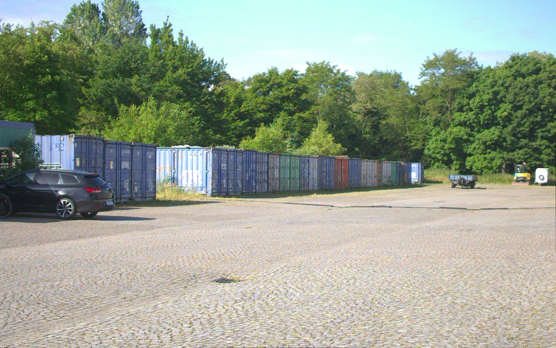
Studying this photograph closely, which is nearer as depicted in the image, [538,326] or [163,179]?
[538,326]

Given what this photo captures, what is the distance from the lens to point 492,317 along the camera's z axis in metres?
10.3

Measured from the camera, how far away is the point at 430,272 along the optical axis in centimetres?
1535

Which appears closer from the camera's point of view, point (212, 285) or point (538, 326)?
point (538, 326)

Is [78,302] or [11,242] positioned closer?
[78,302]

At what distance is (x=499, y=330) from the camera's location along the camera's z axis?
9.47m

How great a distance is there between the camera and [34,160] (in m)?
33.1

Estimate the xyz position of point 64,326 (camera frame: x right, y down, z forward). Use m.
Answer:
(-2.18, 1.60, 10.22)

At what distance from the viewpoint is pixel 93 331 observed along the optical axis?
9.76 m

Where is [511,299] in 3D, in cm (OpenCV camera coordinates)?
(281, 152, 1184)

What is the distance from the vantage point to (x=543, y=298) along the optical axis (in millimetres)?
11892

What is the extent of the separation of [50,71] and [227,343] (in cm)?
6767

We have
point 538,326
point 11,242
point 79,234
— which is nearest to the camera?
point 538,326

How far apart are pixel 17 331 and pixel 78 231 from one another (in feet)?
49.9

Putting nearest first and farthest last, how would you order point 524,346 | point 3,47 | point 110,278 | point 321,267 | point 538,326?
point 524,346
point 538,326
point 110,278
point 321,267
point 3,47

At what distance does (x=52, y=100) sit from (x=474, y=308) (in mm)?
66249

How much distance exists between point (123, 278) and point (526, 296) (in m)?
5.61

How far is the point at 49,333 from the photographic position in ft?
32.1

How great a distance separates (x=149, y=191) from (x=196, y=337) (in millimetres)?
33954

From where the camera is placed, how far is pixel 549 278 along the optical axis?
46.6 feet

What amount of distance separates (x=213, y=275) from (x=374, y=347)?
6945 mm

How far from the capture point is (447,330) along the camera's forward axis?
9.48 metres

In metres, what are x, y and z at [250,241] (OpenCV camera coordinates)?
(-0.56, 1.55, 21.90)
